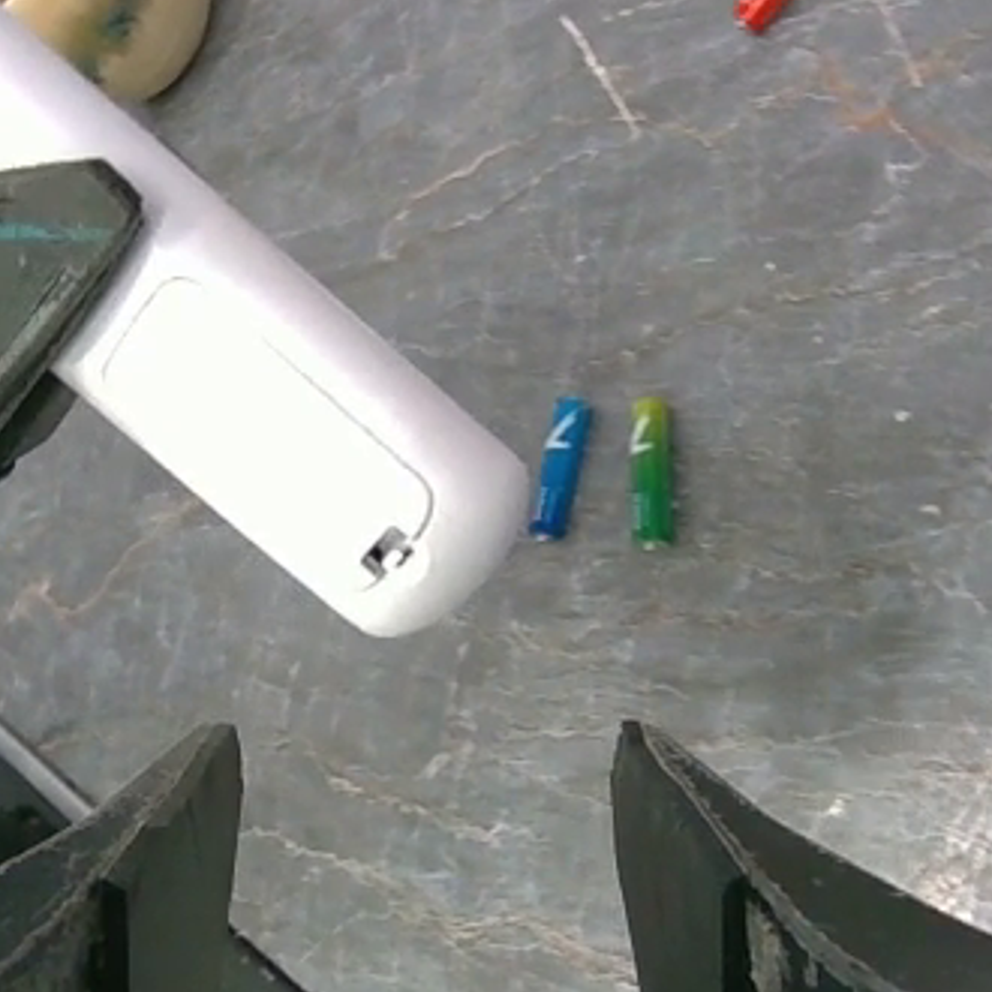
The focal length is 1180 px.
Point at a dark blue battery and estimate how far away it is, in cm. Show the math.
Position in the image: (569, 434)
Edges: (545, 540), (574, 399)
Size in the image = sqrt((574 - 545)^2 + (540 - 399)^2) = 144 px
Actual size: about 4.2 cm
Distance = focal length * actual size / size in the image = 1180 * 4.2 / 144 = 34.4 cm
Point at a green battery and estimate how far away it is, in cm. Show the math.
Position in the image: (647, 410)
Edges: (650, 398), (650, 545)
Size in the image = 545 - 398 = 147 px
Actual size: about 4.2 cm
Distance = focal length * actual size / size in the image = 1180 * 4.2 / 147 = 33.7 cm
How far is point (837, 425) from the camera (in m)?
0.296
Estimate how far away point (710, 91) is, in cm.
34.9
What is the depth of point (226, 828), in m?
0.139
